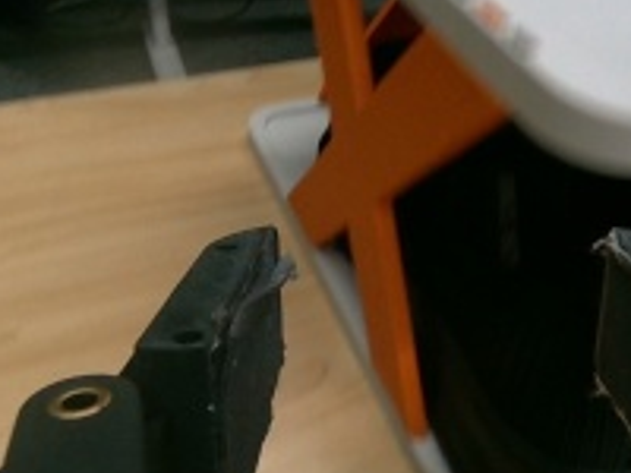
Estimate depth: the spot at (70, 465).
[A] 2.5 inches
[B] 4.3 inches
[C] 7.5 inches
[A]

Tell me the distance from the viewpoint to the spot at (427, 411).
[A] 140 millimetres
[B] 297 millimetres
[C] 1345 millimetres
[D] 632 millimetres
[B]

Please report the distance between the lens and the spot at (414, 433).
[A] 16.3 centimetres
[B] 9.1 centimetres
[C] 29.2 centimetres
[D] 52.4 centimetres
[C]

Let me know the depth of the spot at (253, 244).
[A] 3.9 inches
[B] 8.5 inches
[A]

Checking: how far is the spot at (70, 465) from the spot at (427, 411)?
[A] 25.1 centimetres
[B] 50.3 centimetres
[A]

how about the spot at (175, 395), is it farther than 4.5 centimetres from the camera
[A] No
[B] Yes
[B]

